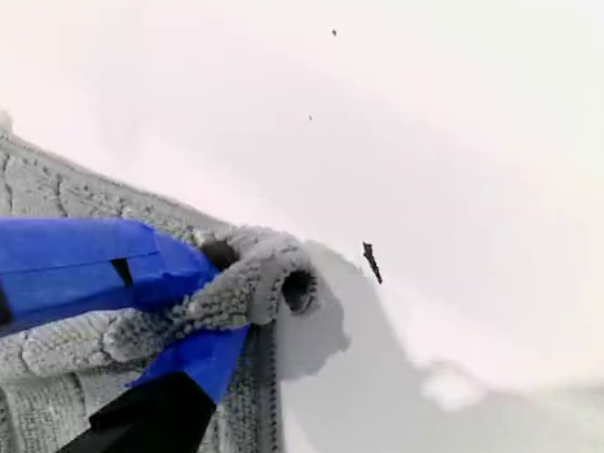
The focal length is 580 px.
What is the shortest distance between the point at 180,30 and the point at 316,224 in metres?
0.052

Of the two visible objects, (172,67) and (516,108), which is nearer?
(516,108)

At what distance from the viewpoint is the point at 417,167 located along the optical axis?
110mm

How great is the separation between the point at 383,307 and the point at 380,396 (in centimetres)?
2.1

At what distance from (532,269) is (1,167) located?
0.460ft

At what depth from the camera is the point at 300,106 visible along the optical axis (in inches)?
4.68

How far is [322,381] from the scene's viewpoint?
135 mm

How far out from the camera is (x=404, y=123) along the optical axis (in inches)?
4.30

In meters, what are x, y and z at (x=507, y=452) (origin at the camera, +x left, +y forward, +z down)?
(-0.041, 0.116, 0.045)

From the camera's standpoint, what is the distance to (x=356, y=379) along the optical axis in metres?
0.130

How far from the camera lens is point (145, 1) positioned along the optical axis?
0.430 ft

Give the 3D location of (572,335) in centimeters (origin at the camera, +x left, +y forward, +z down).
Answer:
(-4.8, 10.4, 1.9)

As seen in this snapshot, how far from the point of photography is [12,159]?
161 mm

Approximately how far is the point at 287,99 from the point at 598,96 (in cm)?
5.6

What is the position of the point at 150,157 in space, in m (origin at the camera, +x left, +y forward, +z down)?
(0.037, 0.142, -0.017)

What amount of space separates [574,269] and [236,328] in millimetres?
65

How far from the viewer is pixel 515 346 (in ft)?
0.359

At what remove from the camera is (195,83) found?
130 mm

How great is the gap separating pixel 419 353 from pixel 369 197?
34mm

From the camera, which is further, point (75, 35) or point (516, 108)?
point (75, 35)
